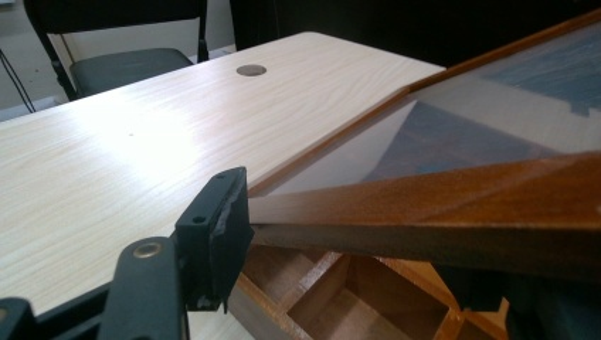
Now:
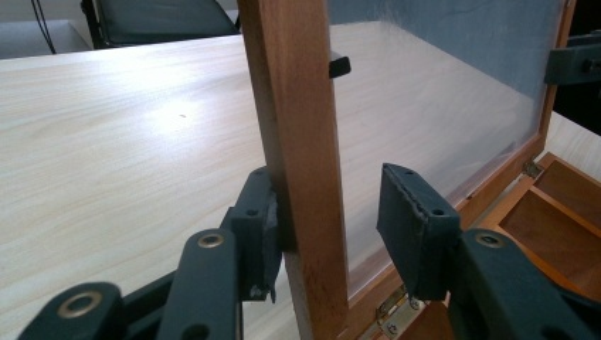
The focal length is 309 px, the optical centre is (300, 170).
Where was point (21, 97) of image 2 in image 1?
[8, 145]
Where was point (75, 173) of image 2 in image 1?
[52, 184]
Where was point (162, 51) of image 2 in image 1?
[114, 94]
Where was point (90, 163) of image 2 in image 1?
[62, 176]
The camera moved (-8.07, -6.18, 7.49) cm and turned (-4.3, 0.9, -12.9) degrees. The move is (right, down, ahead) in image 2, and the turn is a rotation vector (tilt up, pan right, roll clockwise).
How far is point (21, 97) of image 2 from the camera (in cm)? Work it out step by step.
Match in image 1: (8, 145)
Lens distortion: small
Corrected for the turn = (8, 145) rotated by (4.3, -0.9, 12.9) degrees = (10, 54)
Disparity in y = 54 - 97 = -43 px
Pixels from centre = 54 - 170 = -116 px
Depth = (focal length * move down - pixels from centre * move ahead) / disparity = (309 * (-6.18) - (-116) * 7.49) / (-43) = (-1909.62 - (-868.84)) / (-43) = -1040.78 / (-43) = 24.2 cm
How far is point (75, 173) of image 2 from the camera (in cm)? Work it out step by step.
Match in image 1: (52, 184)
Lens distortion: small
Corrected for the turn = (52, 184) rotated by (4.3, -0.9, 12.9) degrees = (48, 104)
Disparity in y = 104 - 173 = -69 px
Pixels from centre = 104 - 170 = -66 px
Depth = (focal length * move down - pixels from centre * move ahead) / disparity = (309 * (-6.18) - (-66) * 7.49) / (-69) = (-1909.62 - (-494.34)) / (-69) = -1415.28 / (-69) = 20.5 cm
